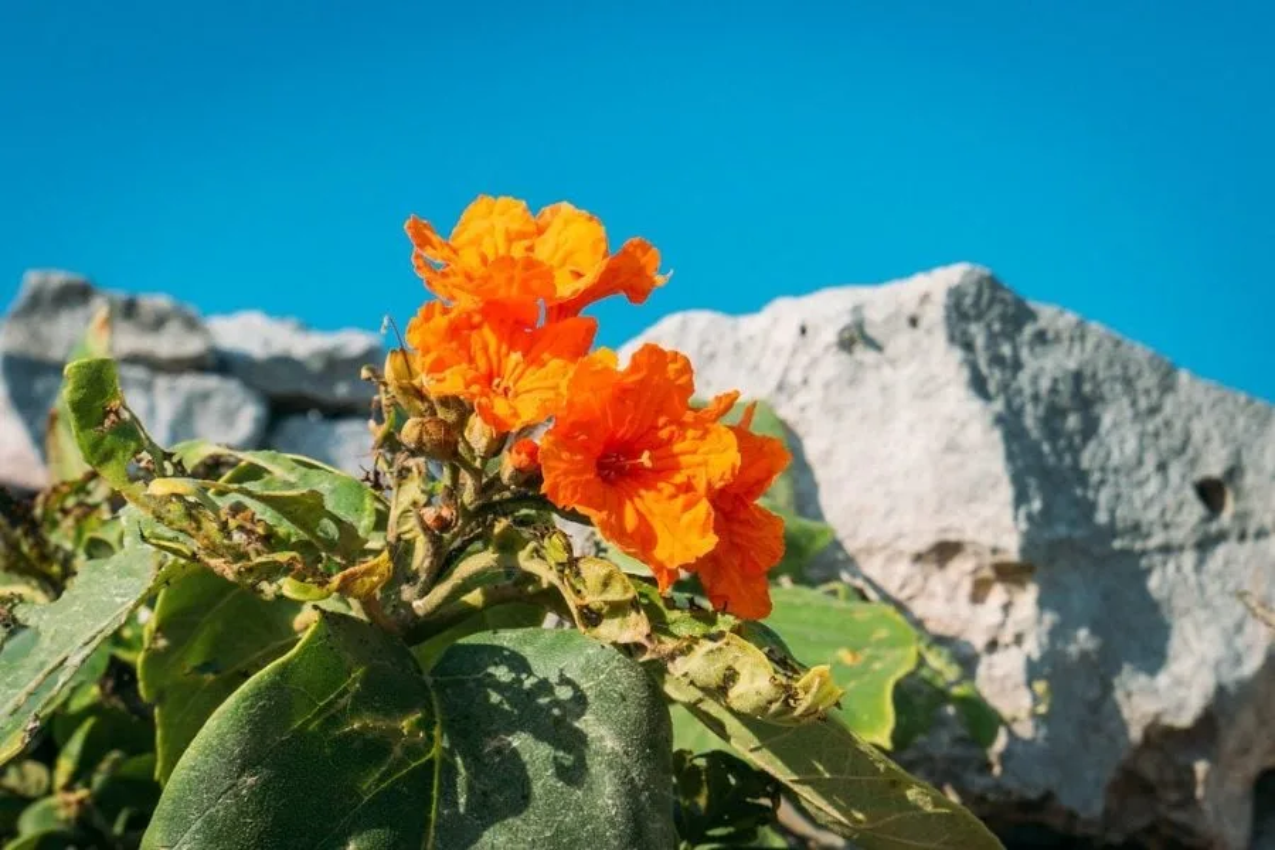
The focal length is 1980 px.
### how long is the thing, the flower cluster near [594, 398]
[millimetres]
I'd say 97 mm.

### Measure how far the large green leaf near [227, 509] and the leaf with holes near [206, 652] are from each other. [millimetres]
My estimate is 57 mm.

